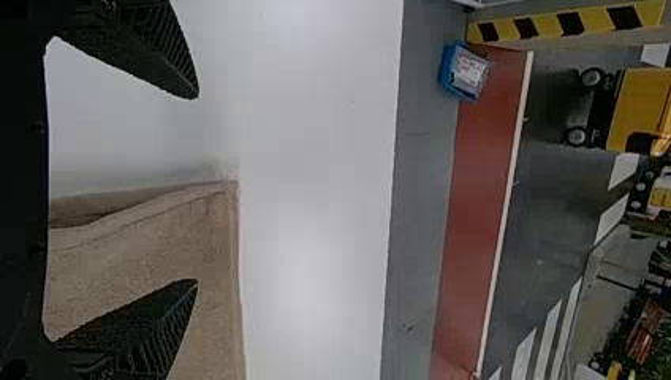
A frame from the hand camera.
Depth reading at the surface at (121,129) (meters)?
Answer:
about 0.26 metres
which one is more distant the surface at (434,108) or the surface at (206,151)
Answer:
the surface at (434,108)
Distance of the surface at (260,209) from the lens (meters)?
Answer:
about 0.34 metres
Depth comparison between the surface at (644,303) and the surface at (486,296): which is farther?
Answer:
the surface at (644,303)
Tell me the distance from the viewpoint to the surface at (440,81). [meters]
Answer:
about 1.80 metres
